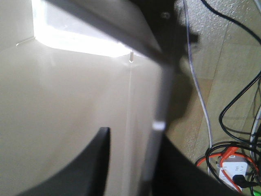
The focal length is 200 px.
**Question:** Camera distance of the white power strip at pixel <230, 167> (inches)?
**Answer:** Roughly 25.5 inches

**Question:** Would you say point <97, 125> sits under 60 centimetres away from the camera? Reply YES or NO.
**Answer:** YES

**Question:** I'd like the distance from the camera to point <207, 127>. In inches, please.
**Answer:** Roughly 24.4 inches

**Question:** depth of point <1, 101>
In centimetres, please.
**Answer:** Roughly 26.0 centimetres

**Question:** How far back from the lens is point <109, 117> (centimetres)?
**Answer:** Roughly 27.6 centimetres

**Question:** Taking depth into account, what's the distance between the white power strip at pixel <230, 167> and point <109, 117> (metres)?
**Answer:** Roughly 0.547 metres

